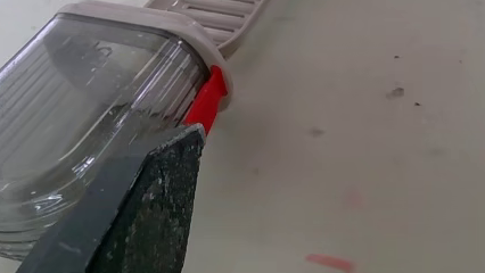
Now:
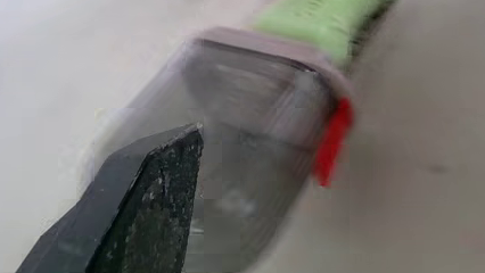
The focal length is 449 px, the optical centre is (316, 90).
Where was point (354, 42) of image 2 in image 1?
[238, 16]
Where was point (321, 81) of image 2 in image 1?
[190, 49]
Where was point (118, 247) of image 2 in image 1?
on the gripper
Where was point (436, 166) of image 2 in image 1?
[311, 129]
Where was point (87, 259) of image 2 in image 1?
on the gripper
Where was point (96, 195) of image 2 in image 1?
on the gripper
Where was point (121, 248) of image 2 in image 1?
on the gripper
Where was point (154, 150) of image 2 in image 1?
on the gripper
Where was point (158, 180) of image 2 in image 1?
on the gripper
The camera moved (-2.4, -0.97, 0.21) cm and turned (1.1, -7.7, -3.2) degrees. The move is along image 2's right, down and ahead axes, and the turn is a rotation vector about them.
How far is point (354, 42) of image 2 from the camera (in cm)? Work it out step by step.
In image 1: (238, 16)
Lens distortion: small
Corrected for the turn = (238, 16) rotated by (-1.1, 7.7, 3.2) degrees = (303, 23)
Shift in x = 303 - 354 = -51 px
Pixels from centre = 303 - 316 = -13 px
Depth = (focal length * move right - pixels from centre * move ahead) / shift = (449 * (-2.4) - (-13) * 0.21) / (-51) = (-1077.6 - (-2.73)) / (-51) = -1074.87 / (-51) = 21.1 cm
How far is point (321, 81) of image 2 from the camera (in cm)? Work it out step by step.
In image 1: (190, 49)
Lens distortion: small
Corrected for the turn = (190, 49) rotated by (-1.1, 7.7, 3.2) degrees = (255, 54)
Shift in x = 255 - 321 = -66 px
Pixels from centre = 255 - 316 = -61 px
Depth = (focal length * move right - pixels from centre * move ahead) / shift = (449 * (-2.4) - (-61) * 0.21) / (-66) = (-1077.6 - (-12.81)) / (-66) = -1064.79 / (-66) = 16.1 cm
